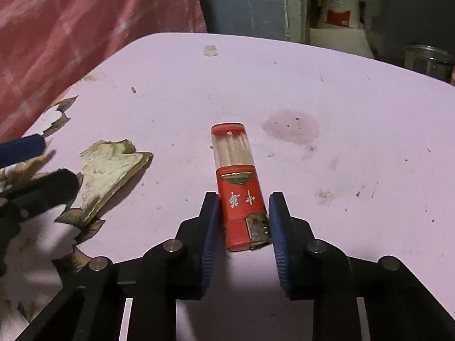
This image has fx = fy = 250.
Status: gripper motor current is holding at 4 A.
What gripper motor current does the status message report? The status message reports a gripper motor current of 4 A.
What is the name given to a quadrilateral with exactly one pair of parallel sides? A trapezoid (or trapezium)
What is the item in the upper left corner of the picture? A red checked cloth
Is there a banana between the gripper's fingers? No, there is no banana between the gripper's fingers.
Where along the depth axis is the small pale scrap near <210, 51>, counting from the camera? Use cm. 24.9cm.
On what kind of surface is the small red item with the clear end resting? A pale pinkish tabletop
